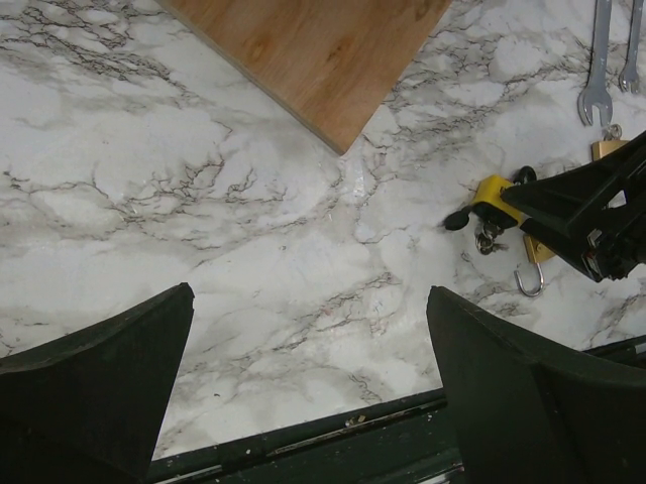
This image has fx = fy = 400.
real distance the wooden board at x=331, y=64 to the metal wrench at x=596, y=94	33.5 cm
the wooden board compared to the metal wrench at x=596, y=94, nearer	the wooden board
